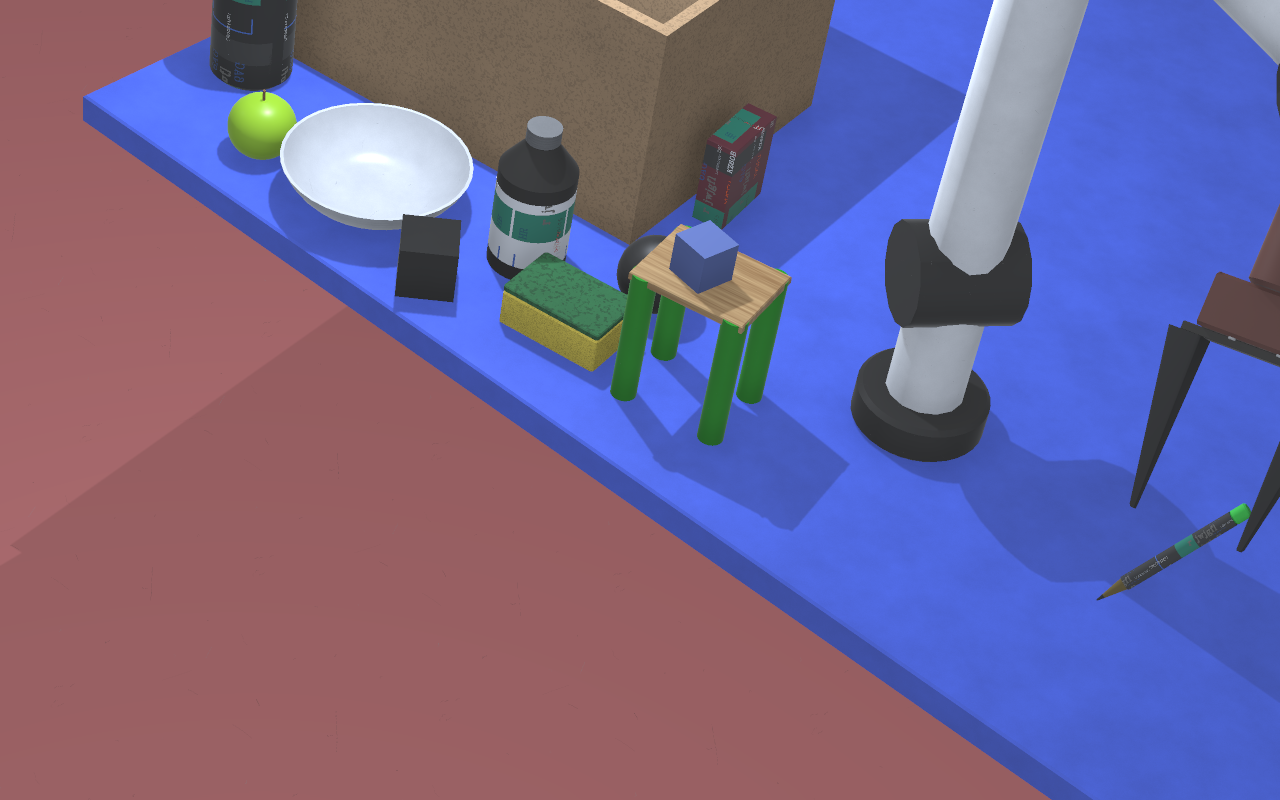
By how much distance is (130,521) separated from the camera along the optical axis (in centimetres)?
322.6

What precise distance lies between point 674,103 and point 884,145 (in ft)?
1.010

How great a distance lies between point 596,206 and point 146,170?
1.505 m

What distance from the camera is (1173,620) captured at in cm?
211.9

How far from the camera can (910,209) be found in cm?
247.2

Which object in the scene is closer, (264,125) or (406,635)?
(264,125)

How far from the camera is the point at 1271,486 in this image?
5.679ft

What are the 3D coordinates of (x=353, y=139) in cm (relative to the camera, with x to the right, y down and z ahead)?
(-25.3, -23.0, 240.2)

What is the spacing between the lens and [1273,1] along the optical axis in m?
1.753

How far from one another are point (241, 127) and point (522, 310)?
12.41 inches

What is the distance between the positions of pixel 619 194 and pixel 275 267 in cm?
134.7

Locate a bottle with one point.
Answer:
(532, 199)

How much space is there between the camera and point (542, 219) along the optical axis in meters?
2.269

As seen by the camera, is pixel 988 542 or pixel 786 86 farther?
pixel 786 86

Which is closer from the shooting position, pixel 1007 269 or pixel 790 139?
pixel 1007 269

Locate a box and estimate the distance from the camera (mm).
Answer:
(734,166), 2361 mm

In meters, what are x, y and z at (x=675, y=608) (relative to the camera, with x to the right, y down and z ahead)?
(0.042, 0.249, 3.248)

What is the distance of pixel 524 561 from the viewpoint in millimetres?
3270

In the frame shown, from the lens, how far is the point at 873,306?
2.359 m
